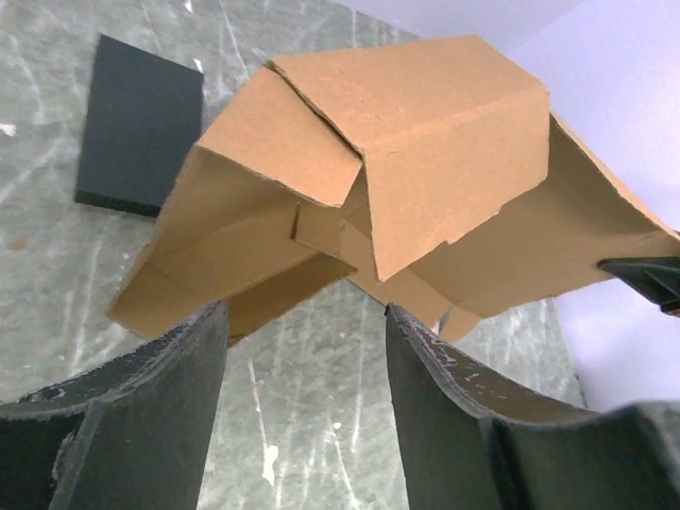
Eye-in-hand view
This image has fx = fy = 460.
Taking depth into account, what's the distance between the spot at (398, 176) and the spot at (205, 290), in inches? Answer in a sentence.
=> They're about 10.8 inches apart.
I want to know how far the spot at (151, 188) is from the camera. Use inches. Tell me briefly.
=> 15.5 inches from the camera.
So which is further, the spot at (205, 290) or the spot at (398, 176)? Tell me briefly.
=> Looks like the spot at (205, 290).
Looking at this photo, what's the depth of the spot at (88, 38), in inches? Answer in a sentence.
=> It's about 16.7 inches away.
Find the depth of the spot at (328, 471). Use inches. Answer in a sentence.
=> I'd say 17.6 inches.
